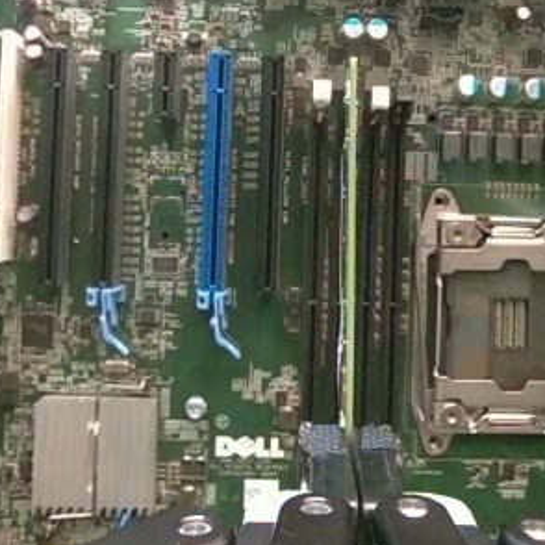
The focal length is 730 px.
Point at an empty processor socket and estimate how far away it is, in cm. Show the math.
Pixel: (505, 317)
Edges: (508, 432), (511, 215)
Apparent size = sqrt((511 - 508)^2 + (432 - 215)^2) = 217 px
Actual size ≈ 8.4 cm
Distance from the camera = focal length * actual size / apparent size = 730 * 8.4 / 217 = 28.3 cm
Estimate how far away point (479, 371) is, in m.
0.285
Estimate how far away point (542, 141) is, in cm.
29.0
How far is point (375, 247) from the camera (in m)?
0.285
